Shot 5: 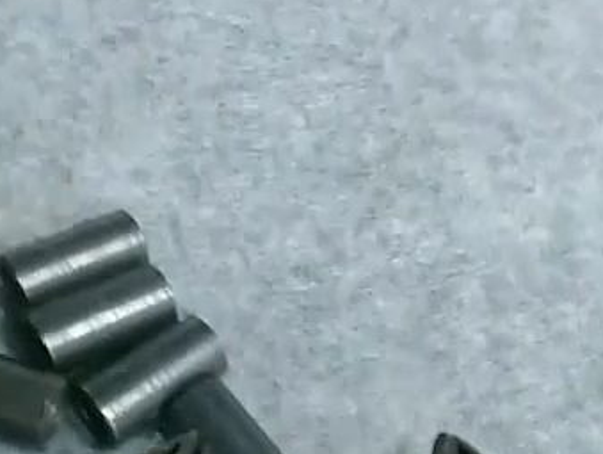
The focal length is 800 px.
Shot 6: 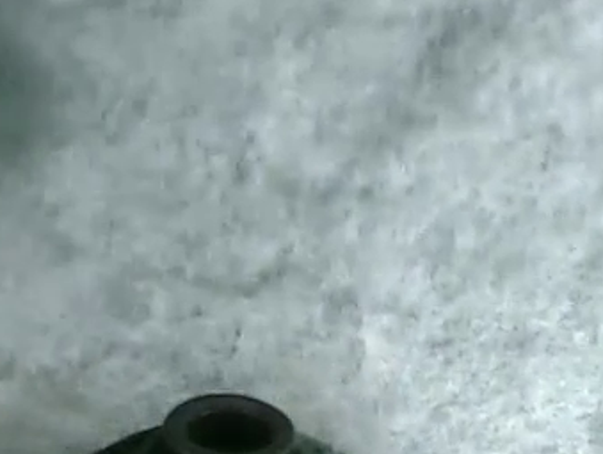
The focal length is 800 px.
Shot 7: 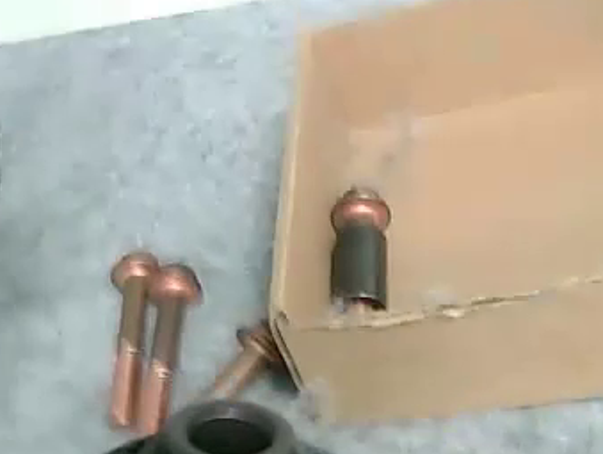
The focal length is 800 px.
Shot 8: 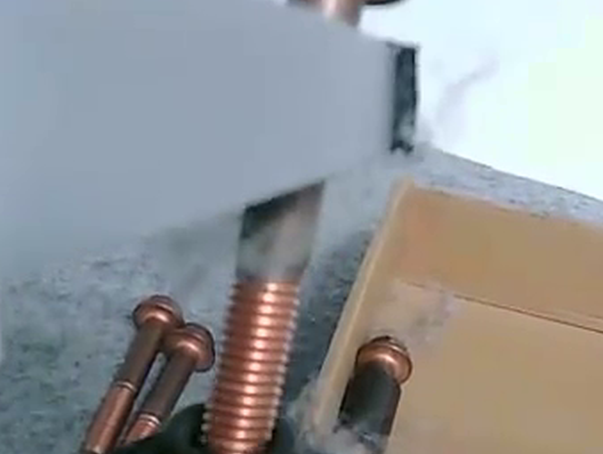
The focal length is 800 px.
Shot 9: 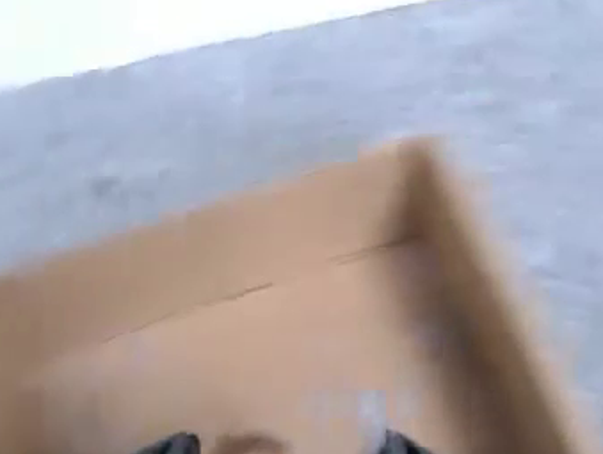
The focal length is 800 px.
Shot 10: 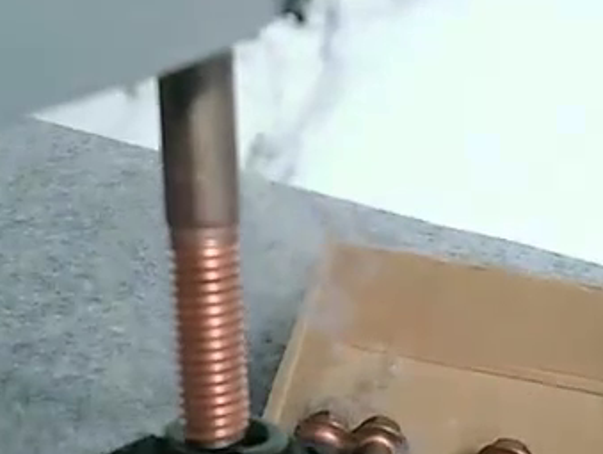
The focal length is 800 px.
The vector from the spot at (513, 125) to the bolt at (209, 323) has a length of 34.8cm.
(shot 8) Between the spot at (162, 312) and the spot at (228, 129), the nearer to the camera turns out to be the spot at (228, 129).
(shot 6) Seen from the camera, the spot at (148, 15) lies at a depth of 15.7cm.
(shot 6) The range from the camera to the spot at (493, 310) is 19.7cm.
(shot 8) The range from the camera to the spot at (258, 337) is 10.5cm.
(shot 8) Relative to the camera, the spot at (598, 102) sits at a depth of 44.5cm.
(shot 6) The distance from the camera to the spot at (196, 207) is 17.7cm.
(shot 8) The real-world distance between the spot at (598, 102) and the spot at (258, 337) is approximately 38.6cm.
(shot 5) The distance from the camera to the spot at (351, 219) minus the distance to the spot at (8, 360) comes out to 7.3cm.
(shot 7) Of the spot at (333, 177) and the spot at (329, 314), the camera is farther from the spot at (333, 177).
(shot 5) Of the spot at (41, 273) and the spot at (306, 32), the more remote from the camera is the spot at (306, 32).
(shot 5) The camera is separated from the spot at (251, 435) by 17.9cm.
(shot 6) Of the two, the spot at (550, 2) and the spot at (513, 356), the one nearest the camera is the spot at (550, 2).
